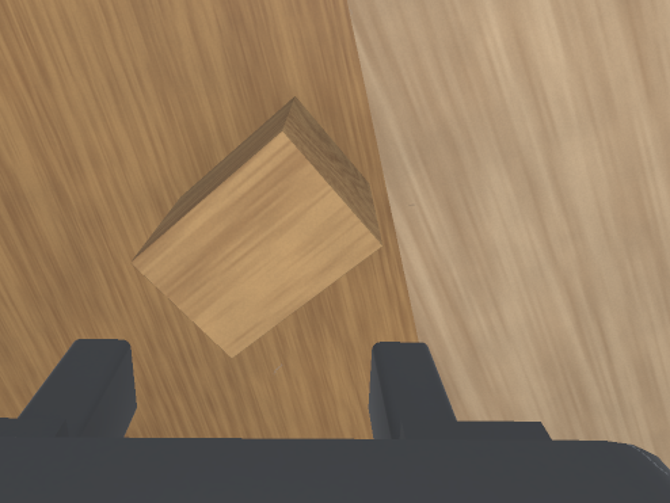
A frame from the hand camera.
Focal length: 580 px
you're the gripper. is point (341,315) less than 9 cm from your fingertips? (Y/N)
N.

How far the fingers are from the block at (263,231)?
68 mm.

